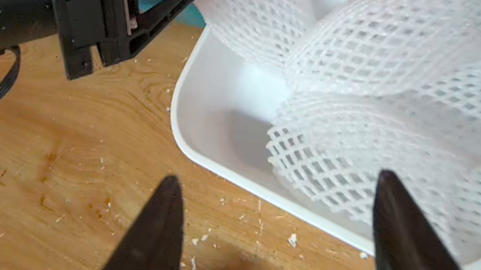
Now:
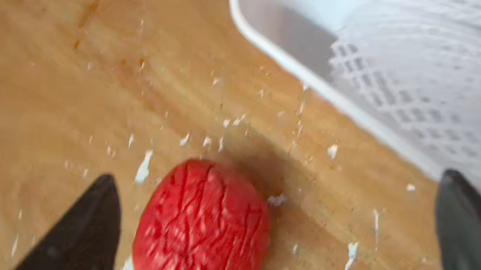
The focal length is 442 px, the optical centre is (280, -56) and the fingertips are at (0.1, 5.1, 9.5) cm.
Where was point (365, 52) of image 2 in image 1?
[297, 143]
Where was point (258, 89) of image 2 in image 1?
[219, 197]
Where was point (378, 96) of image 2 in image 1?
[309, 187]
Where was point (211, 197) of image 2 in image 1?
out of view
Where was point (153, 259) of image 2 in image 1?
out of view
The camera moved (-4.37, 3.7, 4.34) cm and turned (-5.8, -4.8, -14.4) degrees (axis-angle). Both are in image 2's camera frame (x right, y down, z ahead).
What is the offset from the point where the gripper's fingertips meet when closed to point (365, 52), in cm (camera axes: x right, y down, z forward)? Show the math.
Same point in image 1: (297, 143)
Lens distortion: small
With the camera's turn undone = (297, 143) rotated by (5.8, 4.8, 14.4) degrees = (290, 95)
Shift in x = 290 − 365 = -75 px
Pixels from centre = 290 − 280 = 10 px
Depth = (focal length × move right − pixels from centre × move ahead) ÷ shift = (442 × (-4.37) − 10 × 4.34) ÷ (-75) = (-1931.54 − 43.4) ÷ (-75) = -1974.94 ÷ (-75) = 26.3 cm
Right of the camera ≈ 5.1 cm
Down from the camera ≈ 6.0 cm
From the fingertips = (right, down, depth) − fingertips = (5.1, 6.0, 26.3) − (0.1, 5.1, 9.5) = (5.0, 0.9, 16.8) cm
If I closed now, would that point be between the fingertips? no
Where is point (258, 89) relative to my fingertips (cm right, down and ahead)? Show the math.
Same point in image 1: (219, 197)
Lens distortion: small, but non-square pixels can throw off triangulation
Depth by eye ≈ 33.0 cm
Right of the camera ≈ -1.6 cm
Down from the camera ≈ 10.0 cm
From the fingertips = (right, down, depth) − fingertips = (-1.6, 10.0, 33.0) − (0.1, 5.1, 9.5) = (-1.7, 4.9, 23.5) cm
If I closed now, would that point be between the fingertips? no
